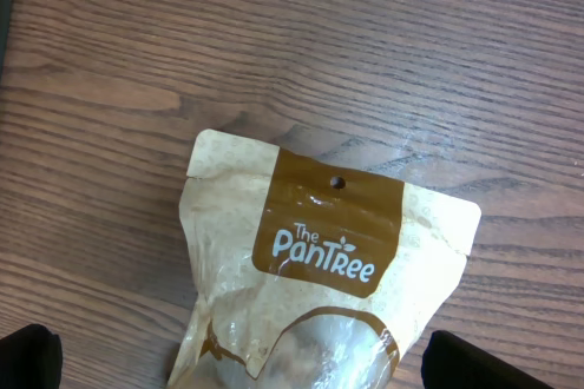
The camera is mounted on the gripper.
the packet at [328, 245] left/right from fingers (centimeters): right: 4
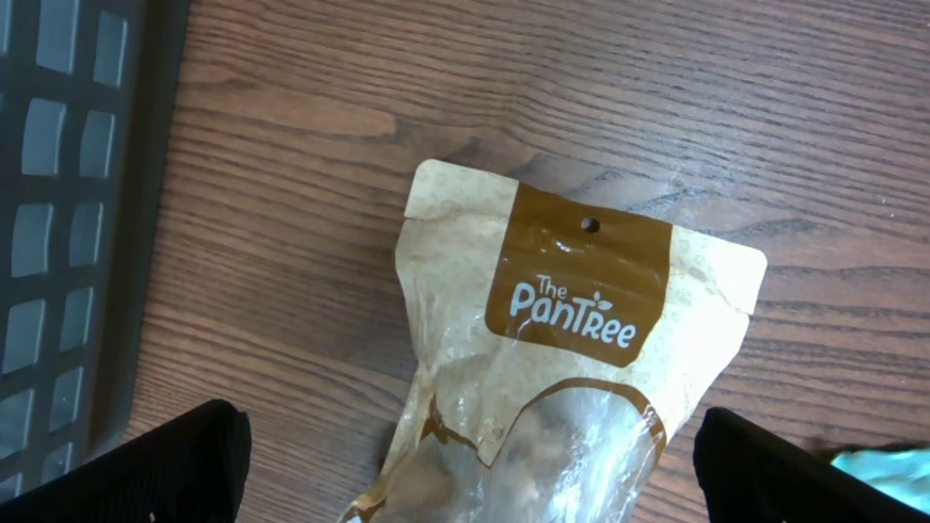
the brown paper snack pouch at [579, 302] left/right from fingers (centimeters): right: 4
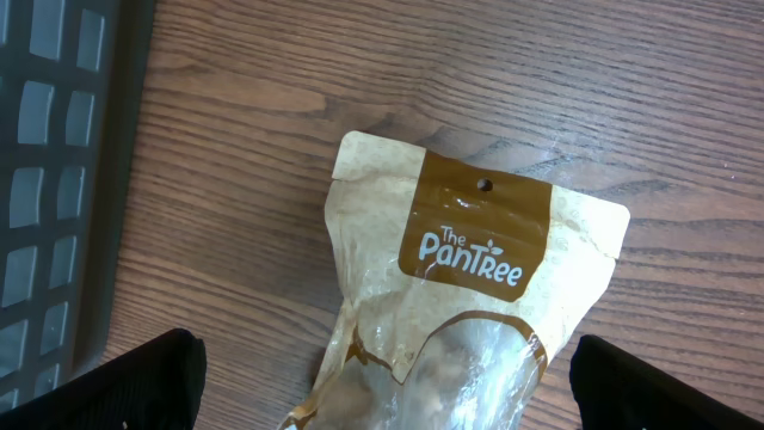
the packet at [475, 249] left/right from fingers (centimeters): right: 4
